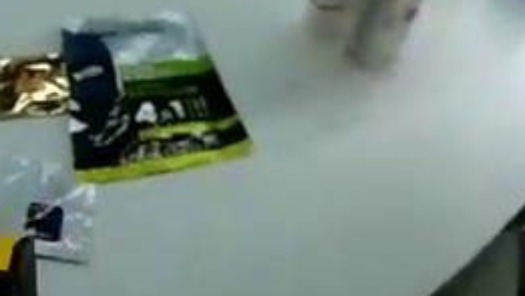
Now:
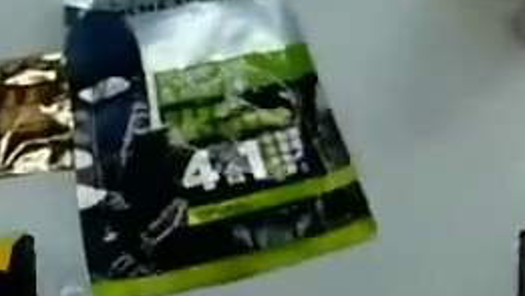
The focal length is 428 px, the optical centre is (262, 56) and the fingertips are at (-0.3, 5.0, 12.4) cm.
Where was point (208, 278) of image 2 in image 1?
[152, 169]
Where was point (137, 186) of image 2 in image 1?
[107, 121]
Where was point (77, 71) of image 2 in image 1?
[70, 62]
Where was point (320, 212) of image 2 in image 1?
[218, 136]
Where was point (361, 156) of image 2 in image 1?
[243, 111]
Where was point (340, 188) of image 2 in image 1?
[231, 125]
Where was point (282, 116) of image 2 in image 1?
[195, 90]
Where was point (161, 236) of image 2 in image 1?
[123, 147]
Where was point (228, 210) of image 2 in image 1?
[163, 133]
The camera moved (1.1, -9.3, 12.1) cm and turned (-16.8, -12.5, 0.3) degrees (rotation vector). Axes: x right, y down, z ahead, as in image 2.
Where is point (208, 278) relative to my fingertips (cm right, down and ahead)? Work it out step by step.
In image 1: (152, 169)
Lens distortion: large, but it has little effect on this depth
Corrected for the turn = (152, 169) rotated by (16.8, 12.5, -0.3) degrees = (250, 39)
Disparity in y = 39 - 278 = -239 px
Pixels from centre = 39 - 56 = -17 px
Depth = (focal length * move down - pixels from centre * move ahead) / disparity = (428 * (-9.3) - (-17) * 12.1) / (-239) = (-3980.4 - (-205.7)) / (-239) = -3774.7 / (-239) = 15.8 cm
Right of the camera: about -2.3 cm
Down from the camera: about 9.2 cm
Offset = (right, down, depth) - fingertips = (-2.3, 9.2, 15.8) - (-0.3, 5.0, 12.4) = (-2.0, 4.2, 3.4) cm
Would the fingertips close on that exact spot? no
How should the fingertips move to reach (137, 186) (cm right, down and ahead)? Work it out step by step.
In image 1: (107, 121)
Lens distortion: large, but it has little effect on this depth
Corrected for the turn = (107, 121) rotated by (16.8, 12.5, -0.3) degrees = (207, -5)
Disparity in y = -5 - 186 = -191 px
Pixels from centre = -5 - 56 = -61 px
Depth = (focal length * move down - pixels from centre * move ahead) / disparity = (428 * (-9.3) - (-61) * 12.1) / (-191) = (-3980.4 - (-738.1)) / (-191) = -3242.3 / (-191) = 17.0 cm
Right of the camera: about -5.3 cm
Down from the camera: about 5.5 cm
Offset = (right, down, depth) - fingertips = (-5.3, 5.5, 17.0) - (-0.3, 5.0, 12.4) = (-5.0, 0.5, 4.6) cm
Would the fingertips close on that exact spot? no
